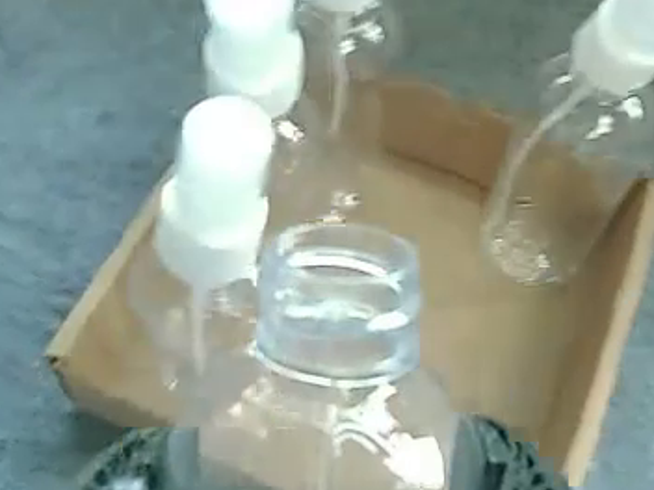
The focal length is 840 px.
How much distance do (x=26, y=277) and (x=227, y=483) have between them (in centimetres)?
21.7

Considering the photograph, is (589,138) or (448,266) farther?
(448,266)

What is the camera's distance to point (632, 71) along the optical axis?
215 mm

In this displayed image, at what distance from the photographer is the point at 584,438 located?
235 millimetres

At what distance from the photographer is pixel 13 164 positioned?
0.327 metres

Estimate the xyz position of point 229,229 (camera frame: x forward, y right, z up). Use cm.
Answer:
(17.4, -2.0, 0.3)

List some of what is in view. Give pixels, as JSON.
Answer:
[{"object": "clear bottle", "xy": [335, 316]}]

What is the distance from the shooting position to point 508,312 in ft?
0.991

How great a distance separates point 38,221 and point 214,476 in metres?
0.230

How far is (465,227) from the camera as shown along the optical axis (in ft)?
1.052

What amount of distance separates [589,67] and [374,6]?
63 millimetres

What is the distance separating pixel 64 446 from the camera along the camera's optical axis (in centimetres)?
26.9

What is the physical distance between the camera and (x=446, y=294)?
305 millimetres

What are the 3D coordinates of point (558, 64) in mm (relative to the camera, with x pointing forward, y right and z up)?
(245, 67, 53)

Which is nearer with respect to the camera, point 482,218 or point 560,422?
point 560,422

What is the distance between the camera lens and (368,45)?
0.829ft

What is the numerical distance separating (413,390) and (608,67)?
0.141 m

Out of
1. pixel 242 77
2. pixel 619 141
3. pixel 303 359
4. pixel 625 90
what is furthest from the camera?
pixel 619 141
